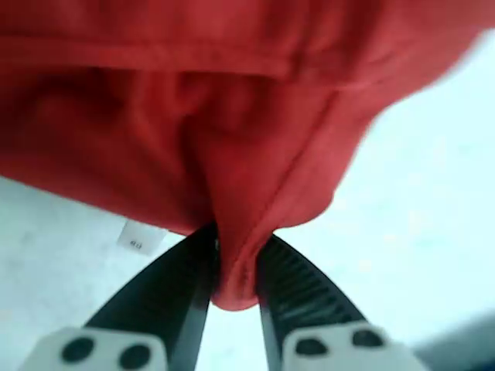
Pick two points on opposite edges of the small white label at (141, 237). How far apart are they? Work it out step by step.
Actual size ≈ 1.7 cm
Endpoints: (122, 231), (159, 244)
Size in pixels = sqrt((159 - 122)^2 + (244 - 231)^2) = 39 px
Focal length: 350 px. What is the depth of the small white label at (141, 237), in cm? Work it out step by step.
Distance from the camera = focal length * actual size / size in pixels = 350 * 1.7 / 39 = 15.3 cm
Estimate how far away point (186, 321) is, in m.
0.087
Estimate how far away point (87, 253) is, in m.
0.157
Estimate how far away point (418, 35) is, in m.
0.108
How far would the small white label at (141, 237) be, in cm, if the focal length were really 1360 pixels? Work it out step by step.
Distance from the camera = focal length * actual size / size in pixels = 1360 * 1.7 / 39 = 59.3 cm
